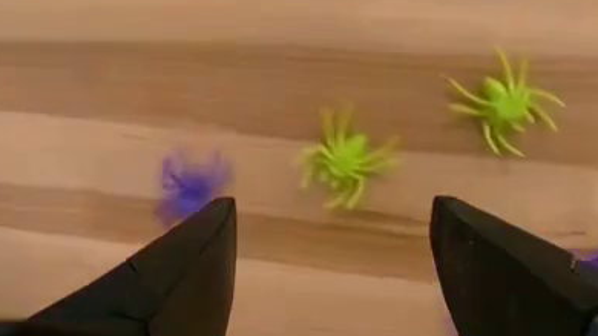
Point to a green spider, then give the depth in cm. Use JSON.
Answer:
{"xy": [342, 160], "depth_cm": 17.0}

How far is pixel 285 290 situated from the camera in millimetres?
177

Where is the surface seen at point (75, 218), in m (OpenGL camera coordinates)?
(-0.083, -0.019, -0.185)

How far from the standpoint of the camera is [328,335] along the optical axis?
0.579ft

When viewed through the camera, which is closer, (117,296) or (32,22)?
(117,296)

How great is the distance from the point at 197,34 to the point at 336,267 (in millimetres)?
95

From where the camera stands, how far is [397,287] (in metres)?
0.172

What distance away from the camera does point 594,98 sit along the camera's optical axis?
6.25 inches

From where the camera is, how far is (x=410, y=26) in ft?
0.537

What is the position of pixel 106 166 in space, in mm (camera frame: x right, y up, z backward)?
(-71, 1, -182)

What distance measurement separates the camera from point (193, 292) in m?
0.074

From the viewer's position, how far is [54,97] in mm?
182

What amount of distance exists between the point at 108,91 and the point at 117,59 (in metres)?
0.012

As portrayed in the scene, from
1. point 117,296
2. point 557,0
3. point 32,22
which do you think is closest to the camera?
point 117,296

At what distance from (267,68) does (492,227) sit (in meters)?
0.104

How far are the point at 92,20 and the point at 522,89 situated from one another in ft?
0.499

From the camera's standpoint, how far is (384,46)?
0.165m
